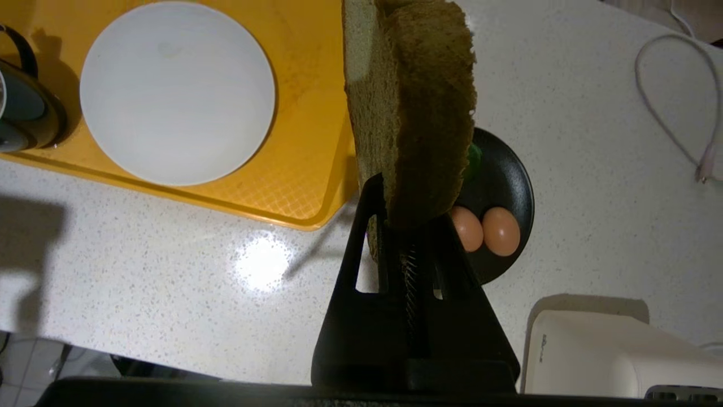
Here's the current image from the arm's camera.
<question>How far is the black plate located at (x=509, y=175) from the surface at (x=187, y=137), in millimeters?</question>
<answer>383 mm</answer>
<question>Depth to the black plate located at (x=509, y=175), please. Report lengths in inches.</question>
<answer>17.8 in</answer>
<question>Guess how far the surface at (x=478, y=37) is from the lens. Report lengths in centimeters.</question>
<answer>45.7 cm</answer>
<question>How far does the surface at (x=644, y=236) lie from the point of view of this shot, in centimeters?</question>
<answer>48.6 cm</answer>
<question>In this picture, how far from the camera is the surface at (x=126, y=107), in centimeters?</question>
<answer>40.2 cm</answer>
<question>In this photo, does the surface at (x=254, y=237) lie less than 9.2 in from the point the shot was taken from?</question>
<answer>no</answer>
